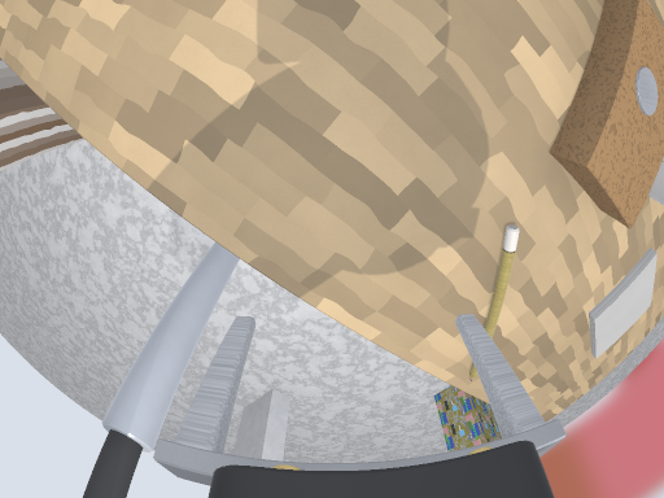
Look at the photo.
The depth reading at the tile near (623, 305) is 14 centimetres.
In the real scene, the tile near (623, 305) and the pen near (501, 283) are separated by 17 centimetres, point to point.
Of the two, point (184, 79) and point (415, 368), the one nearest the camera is point (184, 79).
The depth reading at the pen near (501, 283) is 13 centimetres.
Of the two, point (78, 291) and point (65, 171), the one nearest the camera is point (65, 171).
